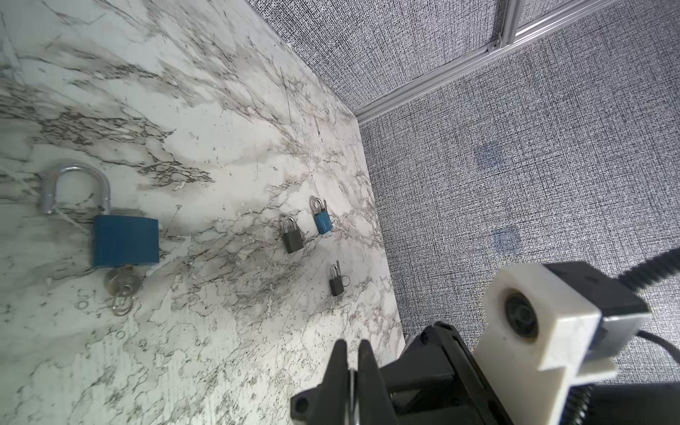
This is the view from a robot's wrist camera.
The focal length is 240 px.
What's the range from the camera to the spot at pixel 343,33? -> Roughly 0.561 meters.
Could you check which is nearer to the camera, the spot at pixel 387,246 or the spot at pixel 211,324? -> The spot at pixel 211,324.
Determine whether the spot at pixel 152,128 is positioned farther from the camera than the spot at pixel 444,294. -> No.
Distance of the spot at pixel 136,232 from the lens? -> Roughly 0.185 meters.
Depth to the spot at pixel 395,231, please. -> Roughly 0.808 meters.
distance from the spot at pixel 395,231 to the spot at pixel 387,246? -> Roughly 0.055 meters.
